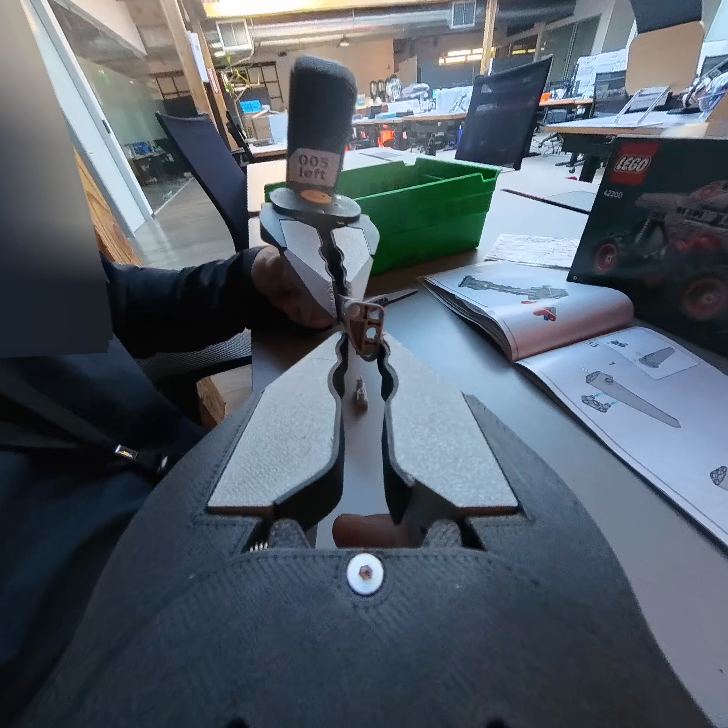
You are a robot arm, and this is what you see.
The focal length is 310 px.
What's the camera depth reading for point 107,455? Approx. 0.228 meters.
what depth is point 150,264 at Approx. 2.985 meters.
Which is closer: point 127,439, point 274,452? Point 274,452.
